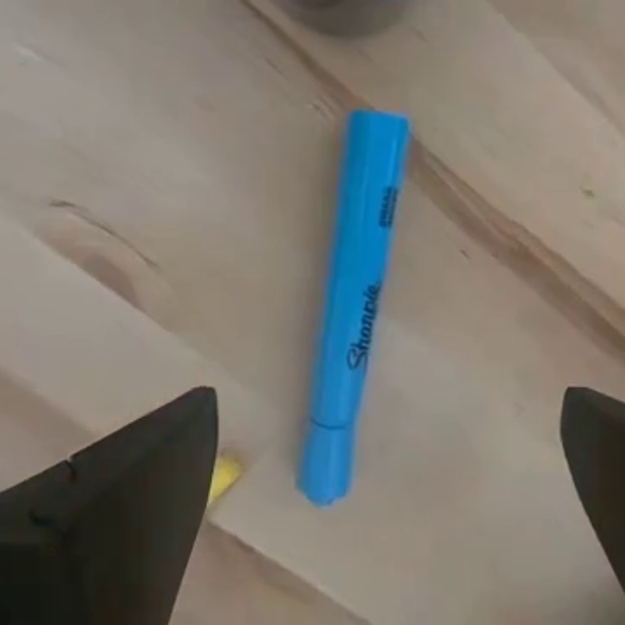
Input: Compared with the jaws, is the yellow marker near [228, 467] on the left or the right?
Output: My answer: left.
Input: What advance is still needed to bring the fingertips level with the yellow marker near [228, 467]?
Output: Roughly 61 mm.
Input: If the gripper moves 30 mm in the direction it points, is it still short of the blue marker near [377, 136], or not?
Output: yes
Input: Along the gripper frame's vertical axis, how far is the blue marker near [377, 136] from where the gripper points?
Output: Move 48 mm up.
